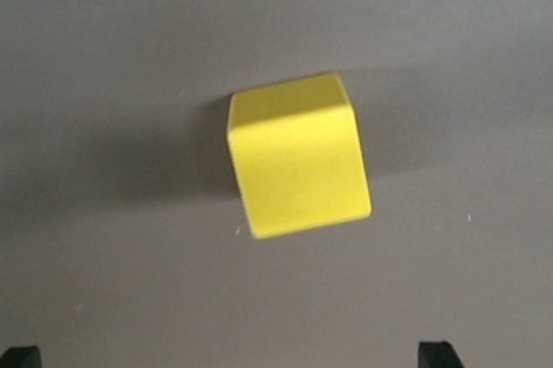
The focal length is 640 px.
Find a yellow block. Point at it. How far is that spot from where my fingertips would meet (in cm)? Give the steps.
Where the fingertips would meet: at (231, 355), depth ≈ 16.4 cm
Yellow block: at (293, 129), depth ≈ 24.9 cm
Forward = object depth - fingertip depth = 24.9 - 16.4 = 8.5 cm
Right of the fingertips ≈ 1.8 cm
Down from the fingertips ≈ -5.7 cm
Total distance = √(forward² + right² + down²) = √(8.5² + 1.8² + (-5.7)²) = 10.4 cm
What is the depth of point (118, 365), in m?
0.34
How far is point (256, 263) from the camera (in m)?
0.32
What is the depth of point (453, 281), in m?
0.33
